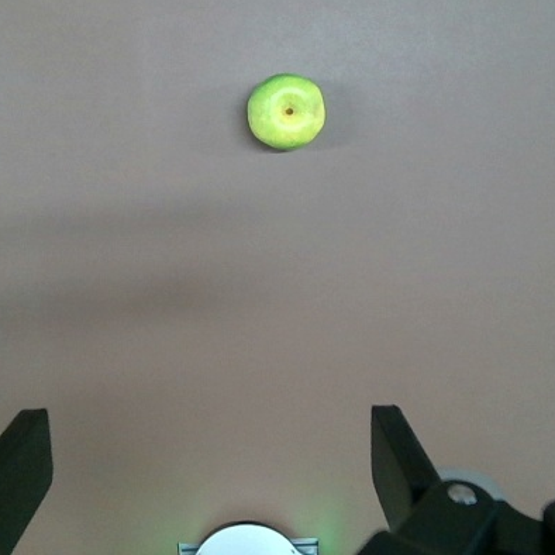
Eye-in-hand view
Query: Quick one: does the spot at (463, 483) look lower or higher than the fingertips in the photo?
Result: lower
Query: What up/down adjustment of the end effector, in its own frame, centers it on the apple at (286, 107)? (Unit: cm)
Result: up by 12.6
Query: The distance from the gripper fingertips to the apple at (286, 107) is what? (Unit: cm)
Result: 42.8
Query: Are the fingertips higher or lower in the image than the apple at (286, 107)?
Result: lower
